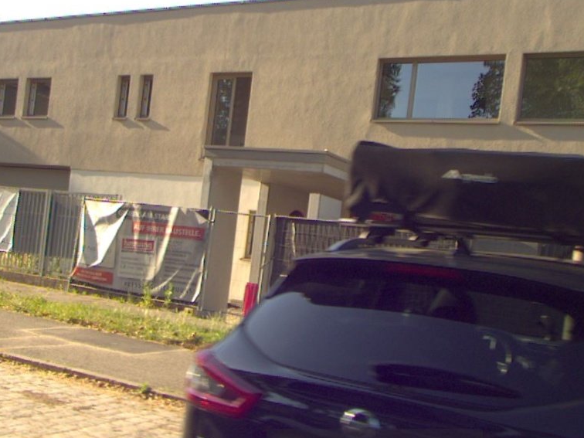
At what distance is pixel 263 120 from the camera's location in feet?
66.0

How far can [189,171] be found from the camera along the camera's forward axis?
69.1 feet

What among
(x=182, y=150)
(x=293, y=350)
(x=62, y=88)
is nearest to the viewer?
(x=293, y=350)

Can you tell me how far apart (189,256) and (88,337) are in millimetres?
4867

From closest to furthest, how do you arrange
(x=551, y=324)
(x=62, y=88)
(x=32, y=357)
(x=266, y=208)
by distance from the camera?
(x=551, y=324) < (x=32, y=357) < (x=266, y=208) < (x=62, y=88)

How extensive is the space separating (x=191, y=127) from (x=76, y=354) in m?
13.1

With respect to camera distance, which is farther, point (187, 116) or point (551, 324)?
point (187, 116)

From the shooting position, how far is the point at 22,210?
17.2 meters

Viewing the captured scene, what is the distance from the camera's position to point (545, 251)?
9.89ft

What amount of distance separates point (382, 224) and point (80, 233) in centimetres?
1385

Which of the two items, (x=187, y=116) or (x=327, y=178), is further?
(x=187, y=116)

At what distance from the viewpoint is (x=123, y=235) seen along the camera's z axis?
50.7ft

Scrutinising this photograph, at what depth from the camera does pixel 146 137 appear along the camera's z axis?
21906mm

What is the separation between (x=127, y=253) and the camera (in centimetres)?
1536

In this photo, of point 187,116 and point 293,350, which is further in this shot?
point 187,116

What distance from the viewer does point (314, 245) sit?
1346 centimetres

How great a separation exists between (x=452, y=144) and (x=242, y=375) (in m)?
15.7

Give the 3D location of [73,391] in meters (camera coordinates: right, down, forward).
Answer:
(-2.10, 1.59, 7.09)

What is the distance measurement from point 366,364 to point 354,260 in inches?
16.0

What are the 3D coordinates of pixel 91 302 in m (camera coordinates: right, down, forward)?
(-3.96, 1.58, 14.77)

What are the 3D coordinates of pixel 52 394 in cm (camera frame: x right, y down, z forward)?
(-220, 155, 680)

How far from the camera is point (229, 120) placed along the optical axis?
68.4 ft

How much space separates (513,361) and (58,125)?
22910 millimetres
